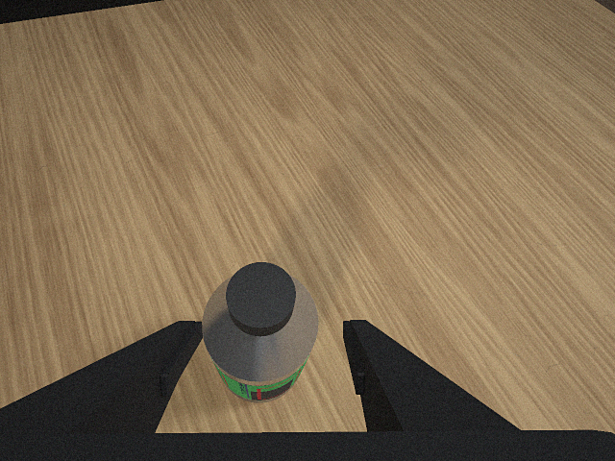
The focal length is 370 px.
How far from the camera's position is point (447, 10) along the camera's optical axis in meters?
0.55

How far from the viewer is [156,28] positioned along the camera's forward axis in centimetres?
44.9

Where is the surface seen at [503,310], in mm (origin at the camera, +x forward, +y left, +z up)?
(302, -160, -66)

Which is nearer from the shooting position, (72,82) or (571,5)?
(72,82)

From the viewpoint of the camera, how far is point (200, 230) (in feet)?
1.02

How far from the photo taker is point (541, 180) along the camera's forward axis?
385 mm

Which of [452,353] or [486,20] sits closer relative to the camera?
[452,353]

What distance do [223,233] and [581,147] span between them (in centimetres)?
40.8

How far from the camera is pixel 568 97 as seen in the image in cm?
46.5

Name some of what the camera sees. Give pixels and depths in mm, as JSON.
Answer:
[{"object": "bottle", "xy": [259, 331], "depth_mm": 156}]

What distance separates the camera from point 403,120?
41.0 cm

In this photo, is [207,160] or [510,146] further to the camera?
[510,146]

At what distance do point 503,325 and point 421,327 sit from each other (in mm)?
69

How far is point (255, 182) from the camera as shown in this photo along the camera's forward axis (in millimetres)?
343

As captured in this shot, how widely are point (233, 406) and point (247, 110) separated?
0.935 feet

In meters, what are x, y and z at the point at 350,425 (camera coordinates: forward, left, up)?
(0.247, -0.029, -0.131)

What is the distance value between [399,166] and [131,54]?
12.84 inches

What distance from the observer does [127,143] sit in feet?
1.15
